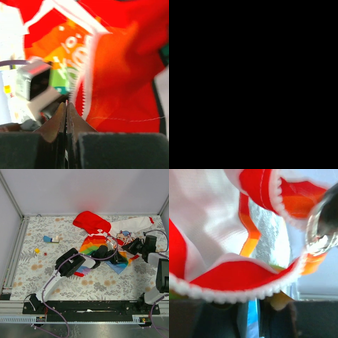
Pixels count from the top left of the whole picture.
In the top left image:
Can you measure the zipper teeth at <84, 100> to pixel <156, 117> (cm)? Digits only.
8.9
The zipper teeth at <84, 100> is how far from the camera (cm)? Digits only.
21.5
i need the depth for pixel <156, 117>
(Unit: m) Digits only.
0.177
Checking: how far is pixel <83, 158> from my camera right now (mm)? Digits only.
30
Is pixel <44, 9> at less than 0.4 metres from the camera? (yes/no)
yes
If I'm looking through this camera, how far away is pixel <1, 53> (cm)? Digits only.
67.9
